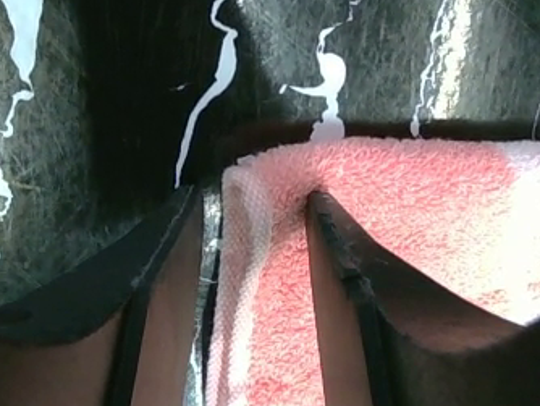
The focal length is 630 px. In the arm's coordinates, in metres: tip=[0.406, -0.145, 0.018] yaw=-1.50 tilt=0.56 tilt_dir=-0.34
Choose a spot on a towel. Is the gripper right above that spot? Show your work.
Towel: at (534, 228)
Going straight down, the gripper lands at: (253, 207)
Gap right in the image ≈ 0.077 m
Gap up in the image ≈ -0.014 m
Image right, in the arm's axes = (cos(yaw), sin(yaw)) = (cos(-1.50), sin(-1.50)) = (0.071, -0.997)
Image up, in the arm's axes = (-sin(yaw), cos(yaw)) = (0.997, 0.071)
Move = gap right · image right + gap up · image up = 0.077 · (0.071, -0.997) + (-0.014) · (0.997, 0.071) = (-0.008, -0.078) m
Target = tip + move = (0.406, -0.145) + (-0.008, -0.078) = (0.398, -0.223) m
Distance to move = √((-0.008)² + (-0.078)²) = 0.078 m
Lined up (within 0.02 m)? 0.078 ≥ 0.02, so no
